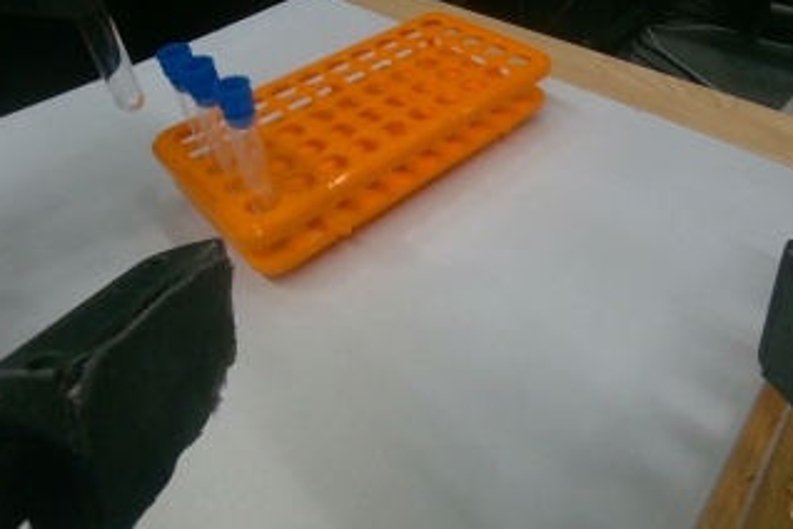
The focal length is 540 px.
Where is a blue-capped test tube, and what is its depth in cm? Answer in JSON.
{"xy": [233, 91], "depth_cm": 23.2}
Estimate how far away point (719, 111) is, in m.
0.437
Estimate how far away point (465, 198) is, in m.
0.347
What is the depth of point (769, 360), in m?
0.083
